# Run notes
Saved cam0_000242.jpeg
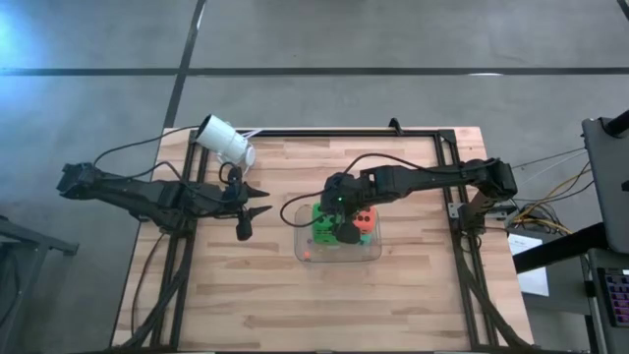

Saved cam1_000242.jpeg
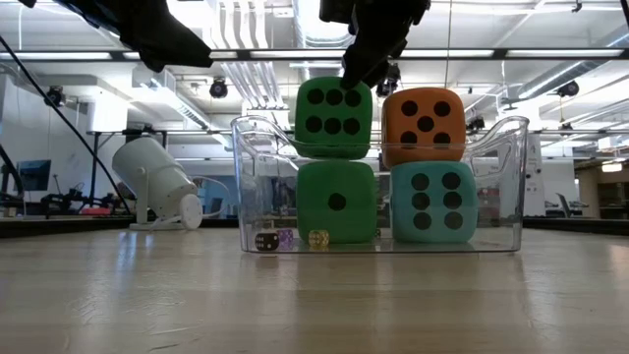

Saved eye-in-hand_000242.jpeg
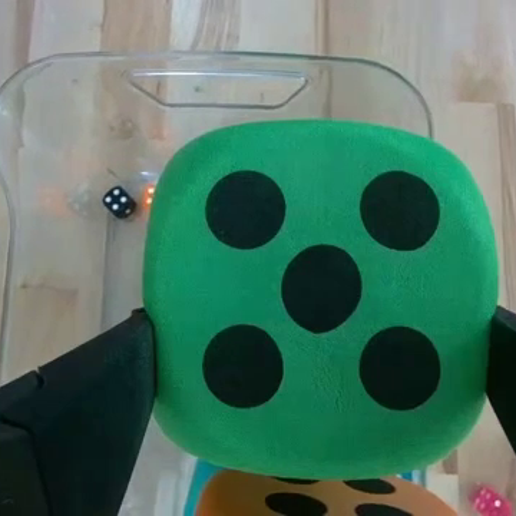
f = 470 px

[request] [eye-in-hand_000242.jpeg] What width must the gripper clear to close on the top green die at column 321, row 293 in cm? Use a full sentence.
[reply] A grasp on the top green die at column 321, row 293 requires a jaw opening of about 7.5 centimetres.
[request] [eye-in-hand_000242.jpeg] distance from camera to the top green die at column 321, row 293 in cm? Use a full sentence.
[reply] The top green die at column 321, row 293 has a depth from the camera of 9.8 centimetres.
